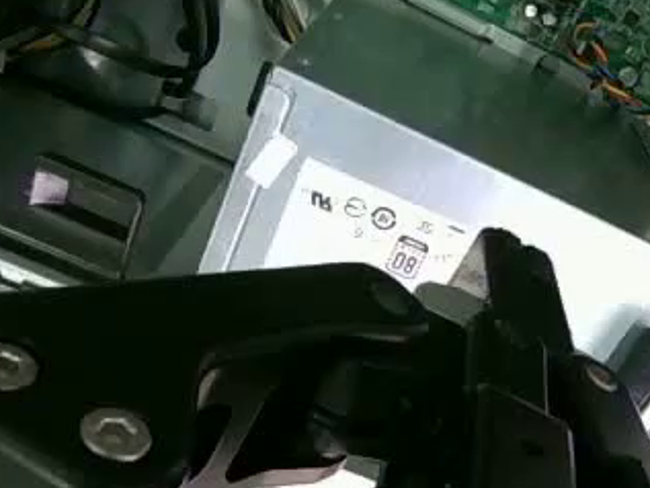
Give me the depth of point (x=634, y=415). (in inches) 4.3 in
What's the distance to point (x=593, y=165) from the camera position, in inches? 10.0 in
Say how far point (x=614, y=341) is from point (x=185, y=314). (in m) 0.162 m
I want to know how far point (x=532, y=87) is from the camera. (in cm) 31.4 cm
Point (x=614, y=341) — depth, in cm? 22.4 cm
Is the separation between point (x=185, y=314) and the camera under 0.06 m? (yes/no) No
